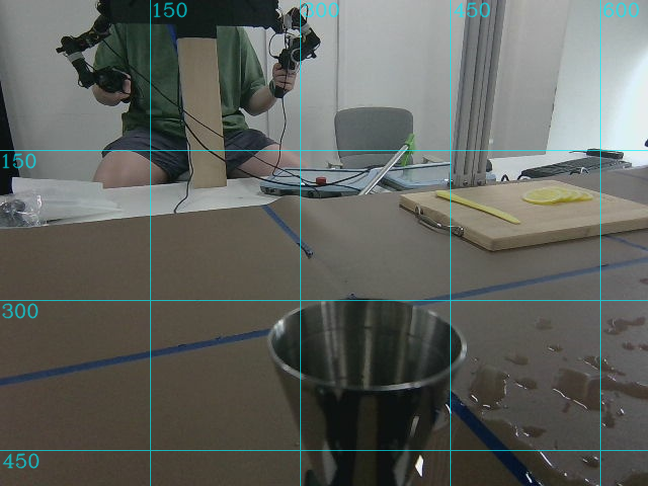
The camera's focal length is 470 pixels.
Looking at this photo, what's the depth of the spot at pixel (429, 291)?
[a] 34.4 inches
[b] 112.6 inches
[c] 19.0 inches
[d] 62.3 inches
c
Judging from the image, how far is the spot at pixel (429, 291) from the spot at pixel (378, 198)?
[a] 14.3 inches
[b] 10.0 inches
a
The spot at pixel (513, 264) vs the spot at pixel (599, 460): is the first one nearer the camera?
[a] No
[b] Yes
a
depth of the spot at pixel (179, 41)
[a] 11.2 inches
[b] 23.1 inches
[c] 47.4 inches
c
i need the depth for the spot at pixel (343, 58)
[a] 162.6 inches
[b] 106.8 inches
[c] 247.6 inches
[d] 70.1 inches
b
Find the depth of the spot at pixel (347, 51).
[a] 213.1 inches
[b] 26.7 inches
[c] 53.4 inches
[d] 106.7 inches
d
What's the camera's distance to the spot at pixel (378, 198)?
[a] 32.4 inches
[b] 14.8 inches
a
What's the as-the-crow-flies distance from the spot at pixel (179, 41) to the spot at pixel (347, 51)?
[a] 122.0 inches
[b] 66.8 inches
b
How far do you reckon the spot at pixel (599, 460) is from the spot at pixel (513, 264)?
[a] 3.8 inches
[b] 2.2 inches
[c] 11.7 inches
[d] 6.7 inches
c
